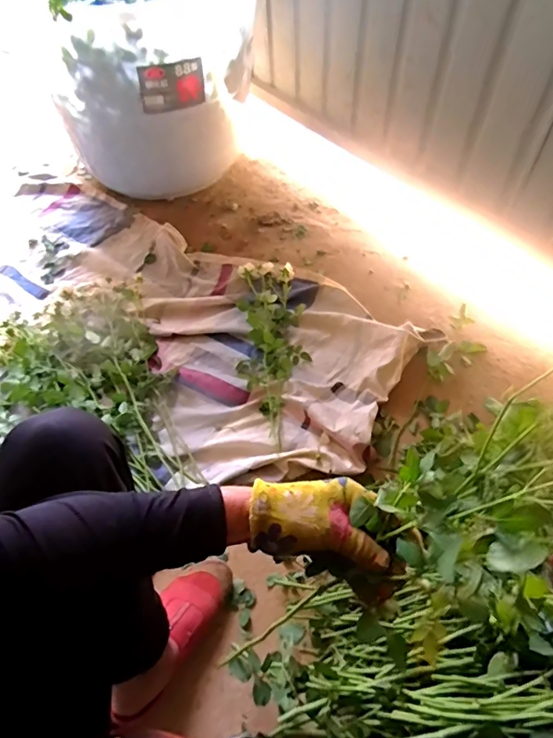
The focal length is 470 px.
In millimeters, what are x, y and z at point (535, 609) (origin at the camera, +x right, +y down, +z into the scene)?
(283, 262, 519)

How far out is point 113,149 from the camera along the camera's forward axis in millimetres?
1180

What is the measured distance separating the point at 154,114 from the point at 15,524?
0.992 meters

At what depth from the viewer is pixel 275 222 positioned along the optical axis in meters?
1.265

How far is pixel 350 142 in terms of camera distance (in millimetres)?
1324

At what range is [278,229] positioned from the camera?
1.249 m

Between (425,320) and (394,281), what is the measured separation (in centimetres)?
12.7

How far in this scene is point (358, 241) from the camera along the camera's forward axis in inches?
47.84

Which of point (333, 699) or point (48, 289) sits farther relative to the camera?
point (48, 289)

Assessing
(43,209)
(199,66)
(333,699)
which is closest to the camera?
(333,699)

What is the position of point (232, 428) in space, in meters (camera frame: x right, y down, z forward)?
(-0.085, 0.113, 0.912)

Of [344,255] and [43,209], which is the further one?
[43,209]

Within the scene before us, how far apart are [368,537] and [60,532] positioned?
0.799 feet

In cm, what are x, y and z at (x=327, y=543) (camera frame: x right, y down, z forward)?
(4.2, 14.4, 39.1)

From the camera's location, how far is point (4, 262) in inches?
46.87

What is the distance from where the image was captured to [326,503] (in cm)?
39.7

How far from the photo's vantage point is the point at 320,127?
1.357m

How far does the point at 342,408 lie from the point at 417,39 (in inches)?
31.54

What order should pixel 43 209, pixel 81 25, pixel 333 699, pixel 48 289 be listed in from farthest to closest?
pixel 43 209, pixel 48 289, pixel 81 25, pixel 333 699

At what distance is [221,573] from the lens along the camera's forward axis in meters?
0.730

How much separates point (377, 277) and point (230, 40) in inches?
23.74

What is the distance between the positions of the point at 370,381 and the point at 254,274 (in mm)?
386

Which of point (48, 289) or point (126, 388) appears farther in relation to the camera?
point (48, 289)
